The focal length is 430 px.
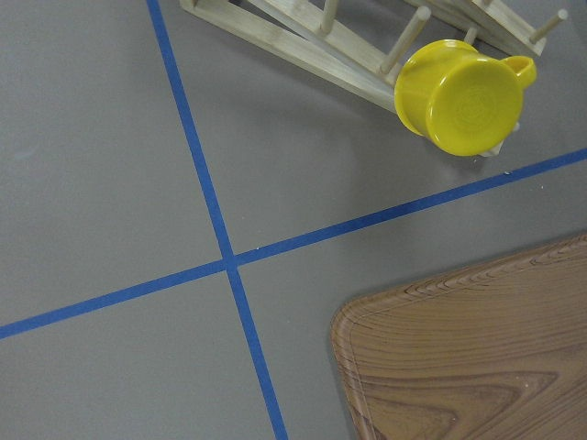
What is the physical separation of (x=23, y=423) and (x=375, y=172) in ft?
1.21

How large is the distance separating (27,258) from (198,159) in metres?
0.17

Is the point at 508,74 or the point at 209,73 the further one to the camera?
the point at 209,73

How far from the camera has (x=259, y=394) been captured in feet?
1.20

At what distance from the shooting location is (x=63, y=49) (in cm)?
37.1

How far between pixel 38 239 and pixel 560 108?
484 mm

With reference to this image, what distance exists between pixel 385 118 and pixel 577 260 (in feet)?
0.69

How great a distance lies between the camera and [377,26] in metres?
0.39

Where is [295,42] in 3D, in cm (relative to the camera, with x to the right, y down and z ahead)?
(0.2, -15.5, 36.9)

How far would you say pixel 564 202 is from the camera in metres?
0.39

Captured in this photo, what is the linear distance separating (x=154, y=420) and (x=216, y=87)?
291 mm

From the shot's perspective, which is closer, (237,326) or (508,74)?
(508,74)

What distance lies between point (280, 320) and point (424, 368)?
0.13 meters

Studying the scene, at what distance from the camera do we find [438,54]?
1.008 ft

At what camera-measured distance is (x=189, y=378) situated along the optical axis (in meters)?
0.36

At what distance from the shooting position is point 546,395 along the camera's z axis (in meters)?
0.36

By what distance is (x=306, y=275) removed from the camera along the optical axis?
0.37 meters

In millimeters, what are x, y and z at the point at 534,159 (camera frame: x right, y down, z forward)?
(222, -58, 392)

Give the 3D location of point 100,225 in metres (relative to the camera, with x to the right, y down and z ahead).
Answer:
(-0.165, 0.004, 0.365)

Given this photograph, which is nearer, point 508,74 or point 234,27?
point 508,74

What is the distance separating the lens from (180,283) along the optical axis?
0.37m
